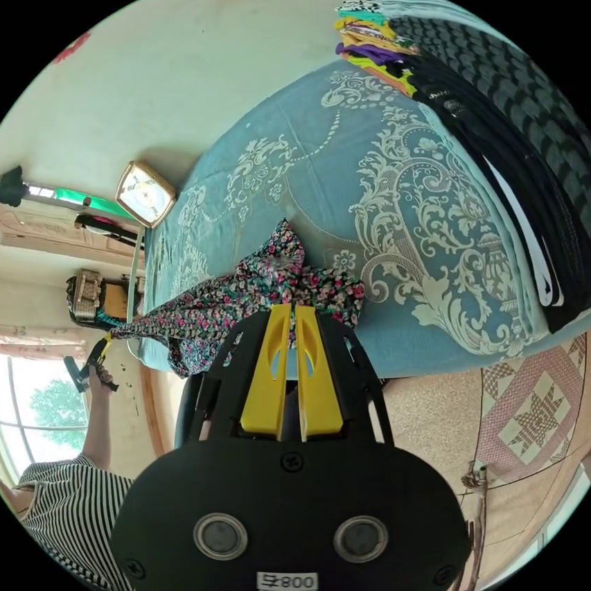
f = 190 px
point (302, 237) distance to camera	0.320 metres
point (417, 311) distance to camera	0.199 metres
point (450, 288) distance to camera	0.179 metres
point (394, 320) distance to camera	0.214 metres
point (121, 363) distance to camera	1.958 metres
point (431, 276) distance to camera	0.194 metres
